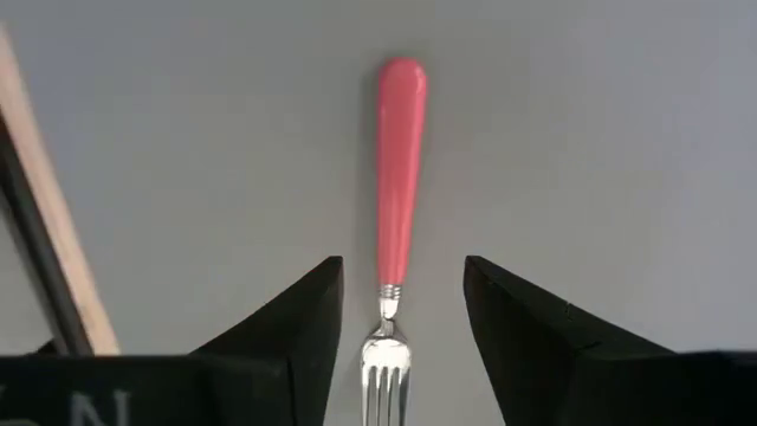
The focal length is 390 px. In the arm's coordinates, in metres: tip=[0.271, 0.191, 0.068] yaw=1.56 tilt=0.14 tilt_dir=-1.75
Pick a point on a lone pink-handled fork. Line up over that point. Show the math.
Lone pink-handled fork: at (398, 202)
Going straight down, the gripper lands at: (421, 199)
Error right in the picture ~ -0.010 m
Error up in the picture ~ 0.001 m
Picture right, in the arm's axes = (cos(yaw), sin(yaw)) = (cos(1.56), sin(1.56)) = (0.011, 1.000)
Picture up, in the arm's axes = (-sin(yaw), cos(yaw)) = (-1.000, 0.011)
Move = error right * picture right + error up * picture up = -0.010 * (0.011, 1.000) + 0.001 * (-1.000, 0.011) = (-0.001, -0.010) m
Goal = tip + move = (0.271, 0.191) + (-0.001, -0.010) = (0.270, 0.181) m
Length of the move = sqrt((-0.001)**2 + (-0.010)**2) = 0.010 m
Already lined up (within 0.02 m)? 0.010 < 0.02, so yes
